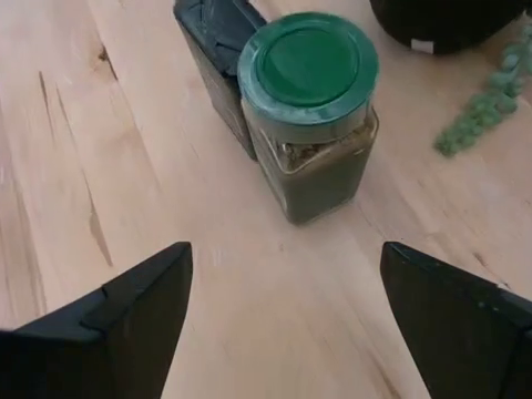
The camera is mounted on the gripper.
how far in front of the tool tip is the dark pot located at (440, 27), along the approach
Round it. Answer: 5 in
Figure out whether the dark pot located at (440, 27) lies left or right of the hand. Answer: right
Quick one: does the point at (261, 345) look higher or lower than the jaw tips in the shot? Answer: lower
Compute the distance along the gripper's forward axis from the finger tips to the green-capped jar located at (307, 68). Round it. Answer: 1 in
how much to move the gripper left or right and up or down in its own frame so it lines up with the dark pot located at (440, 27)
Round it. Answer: right 3 in, then up 3 in
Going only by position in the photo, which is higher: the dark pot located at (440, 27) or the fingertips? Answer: the dark pot located at (440, 27)
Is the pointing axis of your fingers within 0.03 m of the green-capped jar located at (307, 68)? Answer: no
